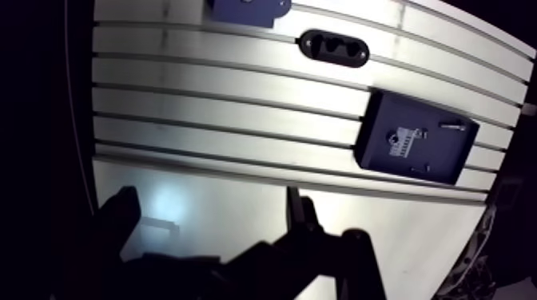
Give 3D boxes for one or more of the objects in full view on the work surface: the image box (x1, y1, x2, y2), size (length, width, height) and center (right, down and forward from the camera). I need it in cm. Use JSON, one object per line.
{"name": "black oval holder", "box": [296, 30, 370, 68], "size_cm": [10.3, 4.4, 4.1], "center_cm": [9.4, -14.3, 40.6]}
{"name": "black oval holder", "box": [353, 90, 479, 185], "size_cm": [22.9, 13.4, 3.0], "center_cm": [25.7, -1.4, 46.9]}

